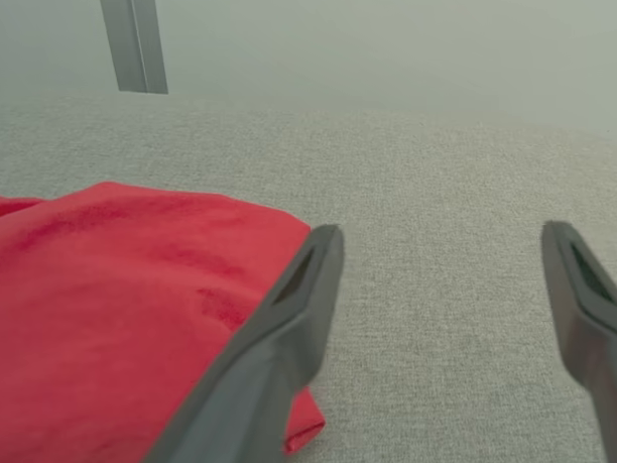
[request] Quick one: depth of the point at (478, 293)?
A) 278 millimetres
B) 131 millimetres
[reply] A
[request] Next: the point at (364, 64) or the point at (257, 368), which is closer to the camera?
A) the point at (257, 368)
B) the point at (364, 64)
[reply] A
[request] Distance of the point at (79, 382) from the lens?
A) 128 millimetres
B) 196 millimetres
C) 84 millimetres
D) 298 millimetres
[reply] B
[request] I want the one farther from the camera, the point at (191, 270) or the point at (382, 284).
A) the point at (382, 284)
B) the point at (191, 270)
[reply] A
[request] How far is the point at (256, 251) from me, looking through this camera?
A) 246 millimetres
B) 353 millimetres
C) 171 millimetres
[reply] A
